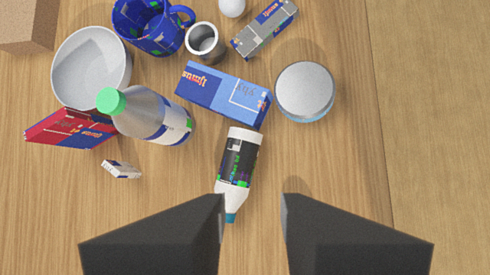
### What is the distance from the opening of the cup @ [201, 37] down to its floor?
Approximately 4.1 cm

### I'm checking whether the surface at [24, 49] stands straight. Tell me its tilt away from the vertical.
Approximately 0°

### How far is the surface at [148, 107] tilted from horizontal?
Approximately 58°

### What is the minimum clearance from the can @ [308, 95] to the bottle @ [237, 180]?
Approximately 4.4 cm

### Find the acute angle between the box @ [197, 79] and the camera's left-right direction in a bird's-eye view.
Approximately 25°

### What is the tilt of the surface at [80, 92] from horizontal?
Approximately 40°

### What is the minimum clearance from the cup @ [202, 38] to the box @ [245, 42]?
Approximately 1.0 cm

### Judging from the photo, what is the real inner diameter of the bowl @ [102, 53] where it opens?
Approximately 14.2 cm

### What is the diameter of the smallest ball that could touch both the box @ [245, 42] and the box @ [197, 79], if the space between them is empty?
Approximately 3.8 cm

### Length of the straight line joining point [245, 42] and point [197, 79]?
Approximately 9.5 cm

